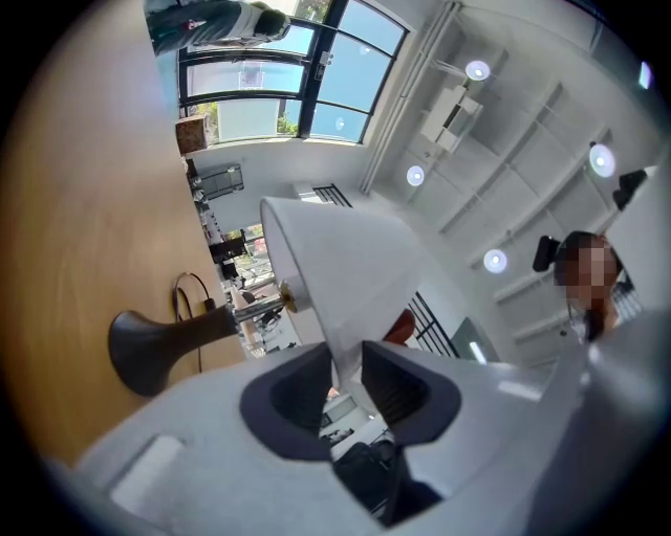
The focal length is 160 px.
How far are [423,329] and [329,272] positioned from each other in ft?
10.753

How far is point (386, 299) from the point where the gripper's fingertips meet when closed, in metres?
0.042

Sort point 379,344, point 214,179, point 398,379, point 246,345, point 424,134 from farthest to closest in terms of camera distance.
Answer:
1. point 424,134
2. point 214,179
3. point 246,345
4. point 379,344
5. point 398,379

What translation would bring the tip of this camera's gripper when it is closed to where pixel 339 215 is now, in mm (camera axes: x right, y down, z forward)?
(-9, -94, 12)

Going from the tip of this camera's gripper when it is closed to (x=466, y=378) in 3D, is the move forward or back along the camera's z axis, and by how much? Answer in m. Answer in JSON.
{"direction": "back", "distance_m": 0.062}

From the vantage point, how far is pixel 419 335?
8.633 feet

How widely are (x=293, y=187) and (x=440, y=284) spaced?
433.9 centimetres

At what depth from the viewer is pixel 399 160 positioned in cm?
417.6

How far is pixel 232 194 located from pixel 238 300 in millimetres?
2406

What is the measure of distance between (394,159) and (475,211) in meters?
2.743

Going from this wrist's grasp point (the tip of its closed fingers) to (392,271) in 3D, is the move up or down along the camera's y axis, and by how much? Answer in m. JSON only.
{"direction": "up", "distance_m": 0.049}

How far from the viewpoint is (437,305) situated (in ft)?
10.036

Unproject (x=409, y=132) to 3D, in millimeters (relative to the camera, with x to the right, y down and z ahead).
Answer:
(1927, -3763, 3405)

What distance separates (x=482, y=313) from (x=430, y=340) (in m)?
2.016

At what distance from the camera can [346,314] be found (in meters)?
0.101

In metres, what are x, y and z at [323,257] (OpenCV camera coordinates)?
(-0.011, -0.006, 0.102)

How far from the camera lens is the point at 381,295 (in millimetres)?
120

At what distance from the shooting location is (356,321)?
105 millimetres

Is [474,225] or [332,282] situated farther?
[474,225]

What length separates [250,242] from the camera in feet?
14.546

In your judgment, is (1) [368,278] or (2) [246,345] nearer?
(1) [368,278]

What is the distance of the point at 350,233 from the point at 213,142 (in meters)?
3.824

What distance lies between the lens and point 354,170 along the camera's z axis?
166.05 inches

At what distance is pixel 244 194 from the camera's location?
3117 millimetres

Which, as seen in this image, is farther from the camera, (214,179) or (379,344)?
(214,179)

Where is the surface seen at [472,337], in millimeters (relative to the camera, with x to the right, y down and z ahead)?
(3192, 1738, 2960)

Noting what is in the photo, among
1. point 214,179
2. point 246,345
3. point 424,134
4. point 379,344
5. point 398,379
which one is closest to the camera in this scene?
point 398,379
